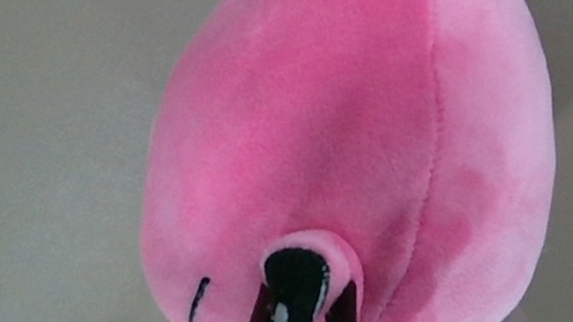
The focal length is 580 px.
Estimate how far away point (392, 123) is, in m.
0.167
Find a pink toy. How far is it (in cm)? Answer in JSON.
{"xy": [353, 117], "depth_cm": 17.2}
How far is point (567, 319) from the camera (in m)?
0.343
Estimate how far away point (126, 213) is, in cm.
33.1
